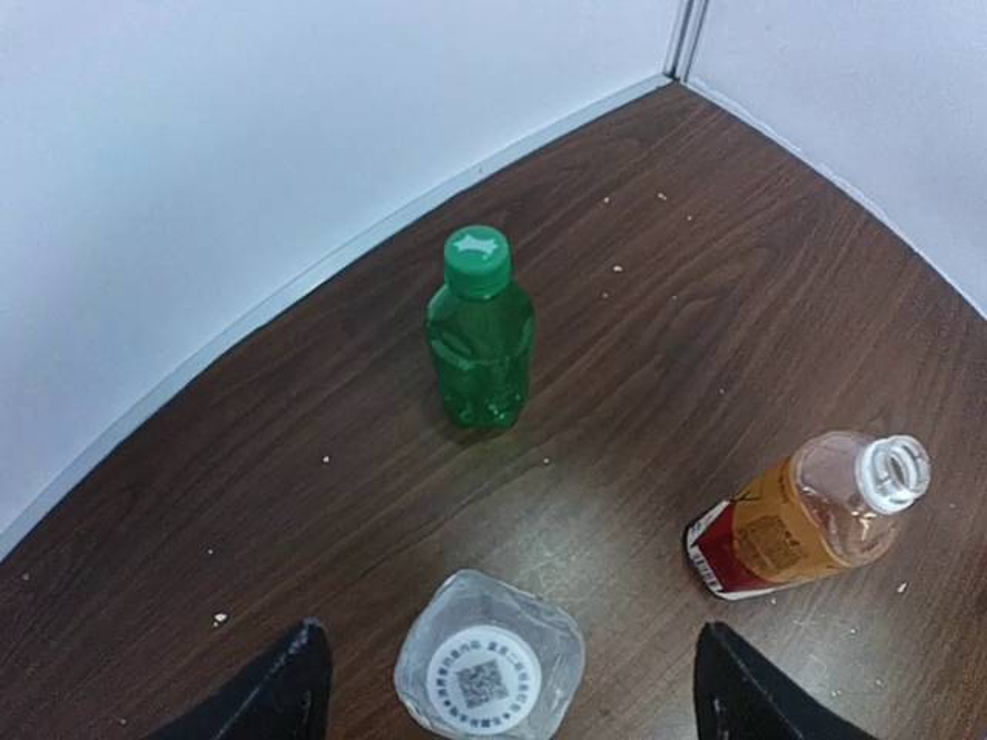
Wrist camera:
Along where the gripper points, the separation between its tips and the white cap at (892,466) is 7.9 cm.
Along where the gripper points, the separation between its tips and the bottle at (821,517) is 9.3 cm.
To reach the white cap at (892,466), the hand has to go right.
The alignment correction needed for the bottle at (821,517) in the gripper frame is 13.6 cm right and 4.6 cm down.
